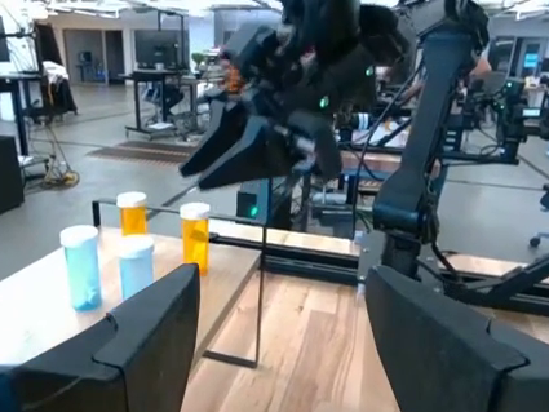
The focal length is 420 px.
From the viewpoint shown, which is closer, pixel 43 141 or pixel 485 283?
pixel 485 283

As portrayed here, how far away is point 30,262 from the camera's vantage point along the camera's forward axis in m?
2.350

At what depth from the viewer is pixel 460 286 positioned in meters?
0.631

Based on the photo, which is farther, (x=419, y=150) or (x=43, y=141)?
(x=43, y=141)

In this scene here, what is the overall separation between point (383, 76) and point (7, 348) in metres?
0.362

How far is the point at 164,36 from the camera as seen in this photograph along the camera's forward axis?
514.2cm

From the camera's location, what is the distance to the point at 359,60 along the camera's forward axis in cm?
36.1

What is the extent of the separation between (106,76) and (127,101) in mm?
461

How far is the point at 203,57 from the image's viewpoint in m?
5.223

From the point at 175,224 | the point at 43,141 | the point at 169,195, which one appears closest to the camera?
the point at 175,224

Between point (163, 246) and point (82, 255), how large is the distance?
130mm

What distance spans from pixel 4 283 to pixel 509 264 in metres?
0.733

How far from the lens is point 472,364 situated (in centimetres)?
6.8

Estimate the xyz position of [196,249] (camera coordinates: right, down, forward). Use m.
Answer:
(-0.071, 0.040, 0.379)

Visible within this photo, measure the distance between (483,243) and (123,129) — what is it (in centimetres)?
455.9

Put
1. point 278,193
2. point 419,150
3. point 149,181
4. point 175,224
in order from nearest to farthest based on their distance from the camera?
point 419,150 → point 278,193 → point 175,224 → point 149,181

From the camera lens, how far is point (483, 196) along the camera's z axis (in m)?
3.812

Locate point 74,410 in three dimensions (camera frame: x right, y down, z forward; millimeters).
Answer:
(-21, 21, 42)

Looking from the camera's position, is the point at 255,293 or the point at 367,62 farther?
the point at 255,293

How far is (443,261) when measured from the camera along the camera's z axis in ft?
2.171

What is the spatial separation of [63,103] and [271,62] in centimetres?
522.7

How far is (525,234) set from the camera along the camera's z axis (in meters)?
3.007

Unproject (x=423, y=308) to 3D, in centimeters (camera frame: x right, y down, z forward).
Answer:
(2.9, 2.0, 8.2)
